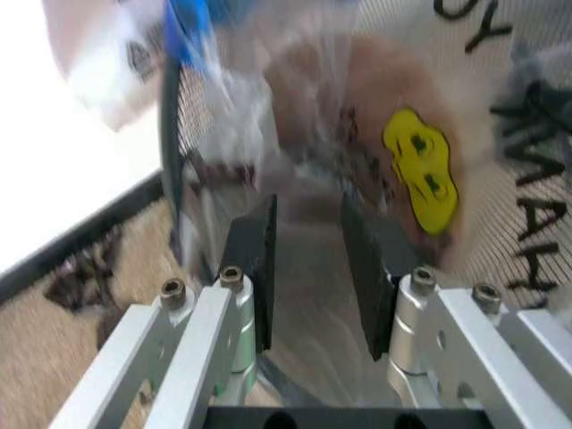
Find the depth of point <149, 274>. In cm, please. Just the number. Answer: 48.0
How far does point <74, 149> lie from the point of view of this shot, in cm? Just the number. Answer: 35.8
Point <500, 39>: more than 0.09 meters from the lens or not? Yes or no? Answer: yes
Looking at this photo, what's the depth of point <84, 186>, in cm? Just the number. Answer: 40.3
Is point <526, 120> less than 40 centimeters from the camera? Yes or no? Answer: yes
